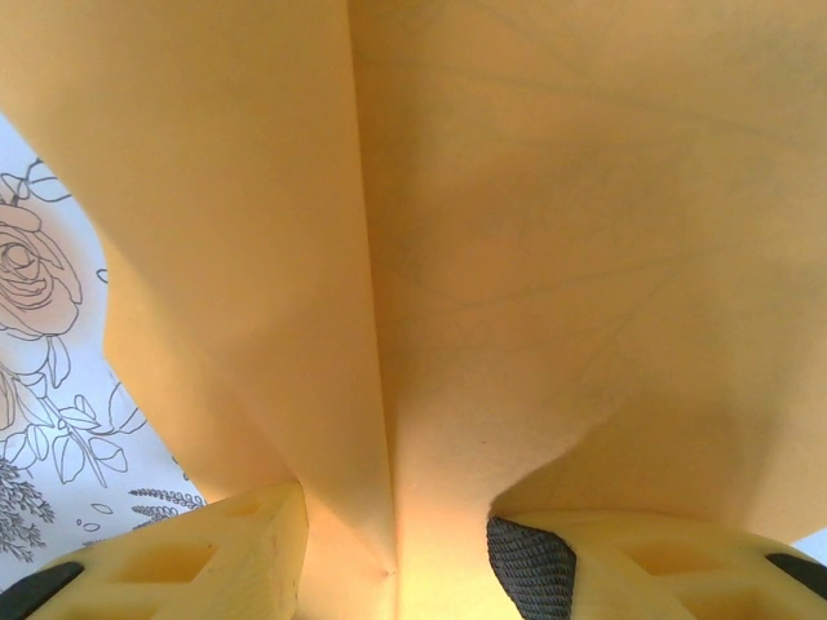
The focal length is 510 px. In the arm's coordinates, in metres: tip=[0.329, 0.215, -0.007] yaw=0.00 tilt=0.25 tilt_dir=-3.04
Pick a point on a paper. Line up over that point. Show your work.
Paper: pixel (517, 258)
Going straight down, the gripper lands at: (423, 501)
Offset right in the picture ≈ 0.014 m
Offset up in the picture ≈ 0.050 m
Picture right, in the arm's axes = (cos(yaw), sin(yaw)) = (cos(0.00), sin(0.00)) = (1.000, 0.000)
Picture up, in the arm's axes = (-sin(yaw), cos(yaw)) = (0.000, 1.000)
Move = offset right · picture right + offset up · picture up = 0.014 · (1.000, 0.000) + 0.050 · (0.000, 1.000) = (0.014, 0.050) m
Goal = tip + move = (0.329, 0.215) + (0.014, 0.050) = (0.343, 0.265) m
Length of the move = √(0.014² + 0.050²) = 0.052 m
Already lined up (within 0.02 m)? 0.052 ≥ 0.02, so no
